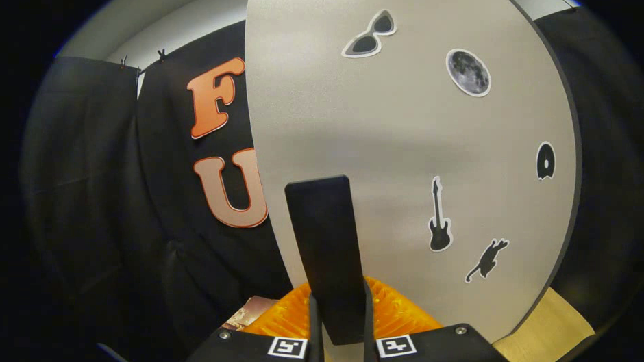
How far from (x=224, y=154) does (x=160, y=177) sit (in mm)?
407

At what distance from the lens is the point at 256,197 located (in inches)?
30.56

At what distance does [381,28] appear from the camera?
129mm

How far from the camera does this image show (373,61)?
0.133 metres

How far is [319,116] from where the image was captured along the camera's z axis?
0.451 ft

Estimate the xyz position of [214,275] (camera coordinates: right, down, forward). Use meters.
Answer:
(-0.502, 0.485, 0.858)

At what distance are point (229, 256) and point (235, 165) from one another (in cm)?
44.9

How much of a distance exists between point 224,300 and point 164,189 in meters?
0.629

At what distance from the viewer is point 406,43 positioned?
0.128 metres

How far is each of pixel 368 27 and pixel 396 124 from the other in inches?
3.71

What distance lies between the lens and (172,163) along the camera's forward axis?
0.871 metres

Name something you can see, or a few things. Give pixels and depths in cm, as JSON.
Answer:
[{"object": "shoe cabinet door", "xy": [405, 137], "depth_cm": 13.9}]

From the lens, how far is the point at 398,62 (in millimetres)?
132

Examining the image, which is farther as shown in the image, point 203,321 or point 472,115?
point 203,321

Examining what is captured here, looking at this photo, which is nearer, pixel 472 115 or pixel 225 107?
pixel 472 115

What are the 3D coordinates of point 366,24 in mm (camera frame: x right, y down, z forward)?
(30, -140, 129)

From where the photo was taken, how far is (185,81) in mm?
813
